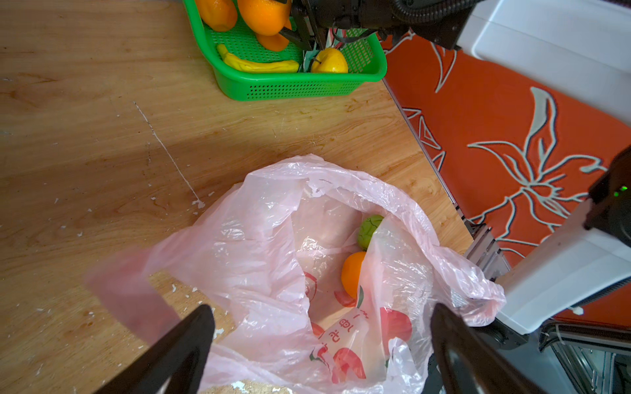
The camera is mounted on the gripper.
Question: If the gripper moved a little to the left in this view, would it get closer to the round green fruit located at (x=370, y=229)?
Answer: no

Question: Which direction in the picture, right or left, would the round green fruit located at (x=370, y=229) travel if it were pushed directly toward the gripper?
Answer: left

